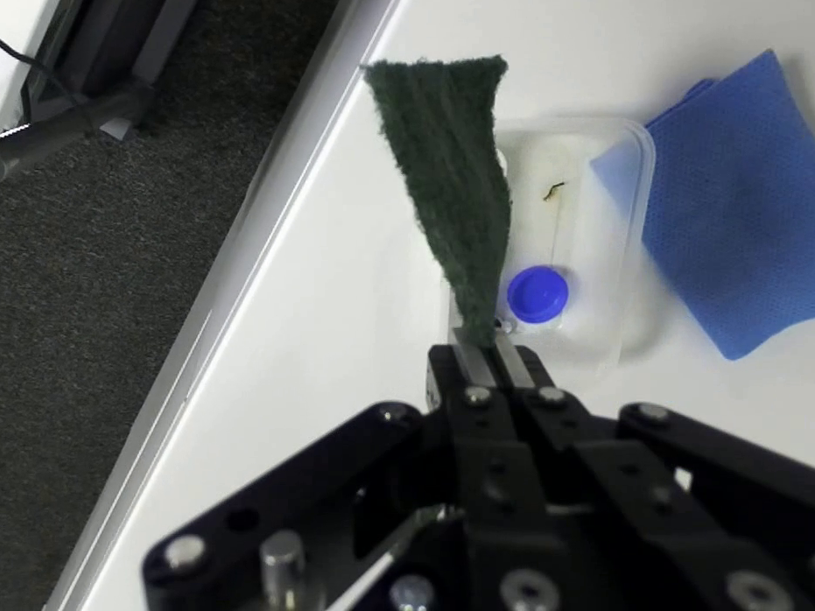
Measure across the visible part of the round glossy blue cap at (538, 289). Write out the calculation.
Physical size ≈ 4.0 cm
Edges: (538, 265), (538, 323)
Size in the image = 323 - 265 = 58 px
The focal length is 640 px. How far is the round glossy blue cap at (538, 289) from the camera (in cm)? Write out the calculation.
Depth = focal length · physical size / size in the image = 640 · 4.0 / 58 = 44.1 cm
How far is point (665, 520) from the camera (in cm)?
8.6
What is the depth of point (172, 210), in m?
1.33
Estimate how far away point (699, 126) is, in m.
0.37
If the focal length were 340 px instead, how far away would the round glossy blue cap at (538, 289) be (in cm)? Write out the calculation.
Depth = focal length · physical size / size in the image = 340 · 4.0 / 58 = 23.4 cm
